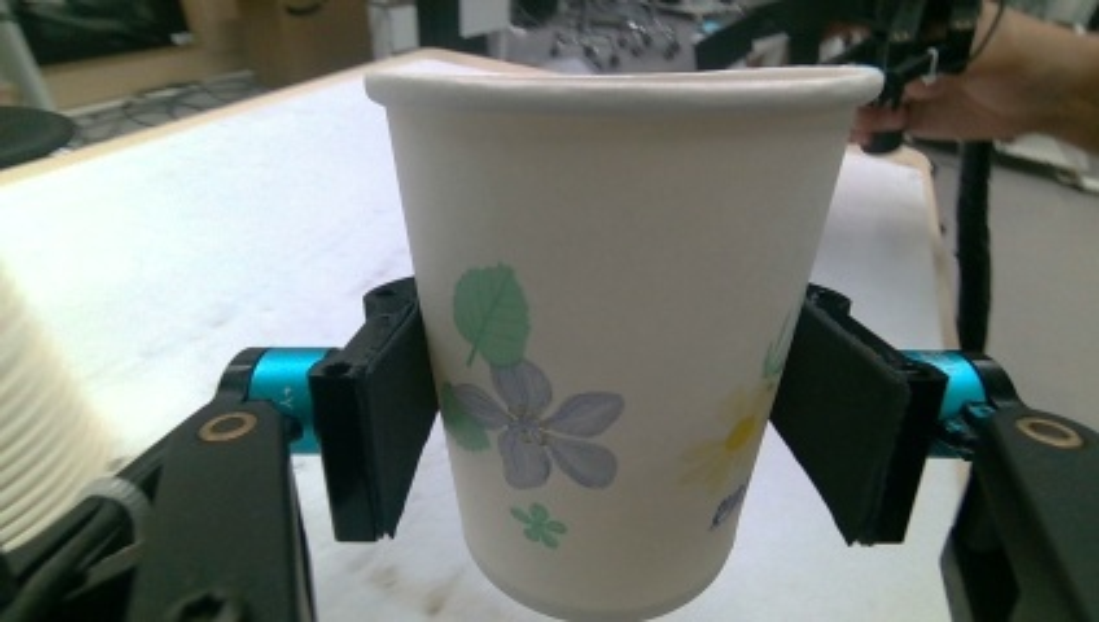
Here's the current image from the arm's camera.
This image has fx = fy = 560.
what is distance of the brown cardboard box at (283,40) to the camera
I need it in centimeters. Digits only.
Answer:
221.2
